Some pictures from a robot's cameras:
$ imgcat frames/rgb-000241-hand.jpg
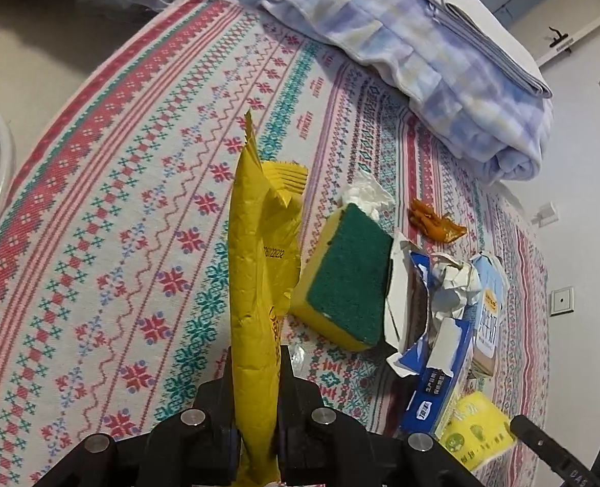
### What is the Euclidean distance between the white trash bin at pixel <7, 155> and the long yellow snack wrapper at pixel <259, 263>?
Approx. 20.6 cm.

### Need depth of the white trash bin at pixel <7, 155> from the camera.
Approx. 13.8 cm.

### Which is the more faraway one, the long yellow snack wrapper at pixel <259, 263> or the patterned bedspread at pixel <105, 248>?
The patterned bedspread.

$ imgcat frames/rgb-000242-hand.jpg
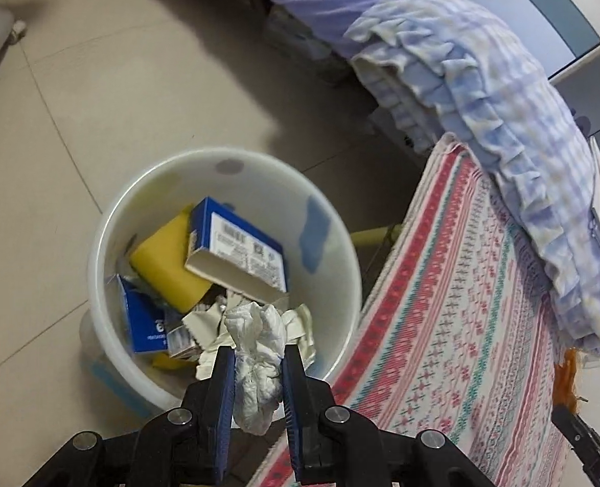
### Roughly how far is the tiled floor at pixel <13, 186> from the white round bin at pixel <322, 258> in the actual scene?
Approx. 52.1 cm.

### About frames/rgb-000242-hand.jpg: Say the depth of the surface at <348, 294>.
Approx. 23.0 cm.

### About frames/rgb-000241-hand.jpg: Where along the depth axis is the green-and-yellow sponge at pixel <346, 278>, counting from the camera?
Approx. 19.5 cm.

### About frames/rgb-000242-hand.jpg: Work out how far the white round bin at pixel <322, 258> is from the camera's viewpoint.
Approx. 25.4 cm.

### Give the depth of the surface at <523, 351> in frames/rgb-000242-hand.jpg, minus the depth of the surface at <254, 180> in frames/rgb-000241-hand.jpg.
26.5 cm.

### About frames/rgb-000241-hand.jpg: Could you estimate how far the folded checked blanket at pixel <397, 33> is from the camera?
Approx. 28.7 cm.

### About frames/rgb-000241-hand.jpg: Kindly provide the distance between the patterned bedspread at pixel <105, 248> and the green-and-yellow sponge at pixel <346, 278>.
Approx. 14.5 cm.

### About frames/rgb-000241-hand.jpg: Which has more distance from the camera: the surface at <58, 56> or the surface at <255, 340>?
The surface at <58, 56>.

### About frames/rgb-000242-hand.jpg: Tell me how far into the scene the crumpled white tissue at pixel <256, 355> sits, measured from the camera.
Approx. 12.5 cm.

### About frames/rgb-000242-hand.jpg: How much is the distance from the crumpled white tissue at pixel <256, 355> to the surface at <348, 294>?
Approx. 11.9 cm.

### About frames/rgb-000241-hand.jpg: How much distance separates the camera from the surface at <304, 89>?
Approx. 29.6 cm.

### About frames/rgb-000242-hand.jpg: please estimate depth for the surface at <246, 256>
Approx. 23.6 cm.

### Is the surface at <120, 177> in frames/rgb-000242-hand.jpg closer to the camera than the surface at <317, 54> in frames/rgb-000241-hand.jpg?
No.

